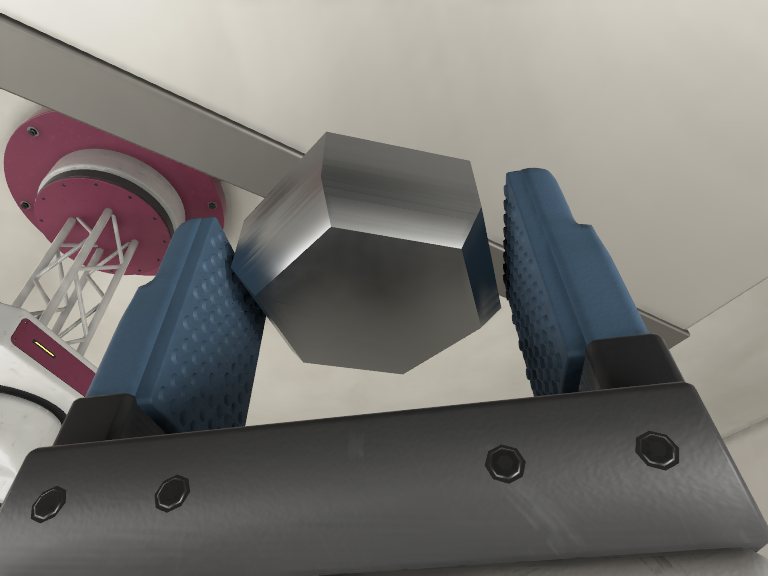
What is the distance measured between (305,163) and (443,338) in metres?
0.055

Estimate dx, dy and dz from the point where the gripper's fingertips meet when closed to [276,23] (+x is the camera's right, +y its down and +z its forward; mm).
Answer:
(-62, -151, 170)

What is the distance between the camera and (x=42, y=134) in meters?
1.216

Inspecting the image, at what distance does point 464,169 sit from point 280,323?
0.190 feet

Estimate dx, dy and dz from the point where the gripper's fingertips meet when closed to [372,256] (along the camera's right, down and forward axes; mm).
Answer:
(1, 3, -25)

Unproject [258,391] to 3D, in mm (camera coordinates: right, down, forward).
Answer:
(-547, 451, 2160)

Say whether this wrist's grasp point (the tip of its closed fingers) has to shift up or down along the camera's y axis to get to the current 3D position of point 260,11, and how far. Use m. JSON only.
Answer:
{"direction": "up", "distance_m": 0.155}

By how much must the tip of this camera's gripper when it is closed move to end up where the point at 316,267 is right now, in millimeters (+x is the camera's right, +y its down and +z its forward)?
(-11, 5, -23)

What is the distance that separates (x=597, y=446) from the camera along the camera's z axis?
6.0 centimetres

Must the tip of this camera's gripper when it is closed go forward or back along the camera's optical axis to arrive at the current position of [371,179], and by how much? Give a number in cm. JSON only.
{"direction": "back", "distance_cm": 2.6}

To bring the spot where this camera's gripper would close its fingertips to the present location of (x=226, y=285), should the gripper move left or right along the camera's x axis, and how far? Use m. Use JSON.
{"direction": "left", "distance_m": 0.035}

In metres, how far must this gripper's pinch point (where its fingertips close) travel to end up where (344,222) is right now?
0.030

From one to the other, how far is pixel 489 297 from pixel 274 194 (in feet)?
0.193

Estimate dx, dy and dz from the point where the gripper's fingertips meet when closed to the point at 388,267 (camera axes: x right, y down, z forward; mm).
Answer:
(5, 5, -23)

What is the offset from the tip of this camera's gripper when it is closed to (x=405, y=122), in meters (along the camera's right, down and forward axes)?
(0.019, -0.107, 0.218)

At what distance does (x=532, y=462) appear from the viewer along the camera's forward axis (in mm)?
60

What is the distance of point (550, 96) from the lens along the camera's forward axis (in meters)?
0.338

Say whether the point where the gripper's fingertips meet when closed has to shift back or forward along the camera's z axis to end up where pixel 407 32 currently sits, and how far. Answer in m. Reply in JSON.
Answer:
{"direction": "forward", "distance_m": 0.175}

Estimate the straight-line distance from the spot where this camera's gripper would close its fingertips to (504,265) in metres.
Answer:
0.036

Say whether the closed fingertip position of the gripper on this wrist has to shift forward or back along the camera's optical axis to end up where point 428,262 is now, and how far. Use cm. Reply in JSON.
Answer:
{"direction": "back", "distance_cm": 2.4}
